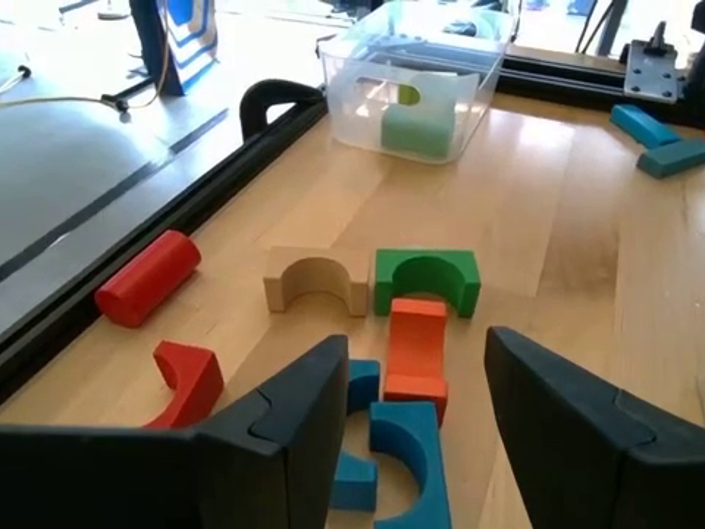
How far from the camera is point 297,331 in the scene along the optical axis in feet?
0.934

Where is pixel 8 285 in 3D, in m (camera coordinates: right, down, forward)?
(-1.127, 0.070, 1.550)

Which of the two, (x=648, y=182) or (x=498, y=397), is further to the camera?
(x=648, y=182)

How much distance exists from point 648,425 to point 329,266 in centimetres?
23.8

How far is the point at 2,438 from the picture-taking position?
35 millimetres

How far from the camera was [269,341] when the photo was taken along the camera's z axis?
0.915 ft

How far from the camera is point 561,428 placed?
0.069m

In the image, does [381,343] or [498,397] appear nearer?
[498,397]

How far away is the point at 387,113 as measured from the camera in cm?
40.6

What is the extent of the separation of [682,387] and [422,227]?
0.623 feet

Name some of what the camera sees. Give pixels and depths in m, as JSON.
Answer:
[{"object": "blue arch", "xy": [406, 450], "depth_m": 0.216}, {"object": "orange block", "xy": [414, 350], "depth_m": 0.253}, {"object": "plain wood arch", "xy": [316, 282], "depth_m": 0.302}, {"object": "green arch", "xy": [426, 276], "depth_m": 0.295}]

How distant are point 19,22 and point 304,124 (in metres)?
4.159

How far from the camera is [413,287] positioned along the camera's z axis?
0.299 m

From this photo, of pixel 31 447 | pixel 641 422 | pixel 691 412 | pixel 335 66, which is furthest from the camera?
pixel 335 66

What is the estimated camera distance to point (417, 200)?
0.384 meters

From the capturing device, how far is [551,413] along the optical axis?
7.2 centimetres

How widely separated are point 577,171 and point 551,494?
1.316 ft

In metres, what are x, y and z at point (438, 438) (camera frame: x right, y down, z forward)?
(0.037, 0.076, 0.205)
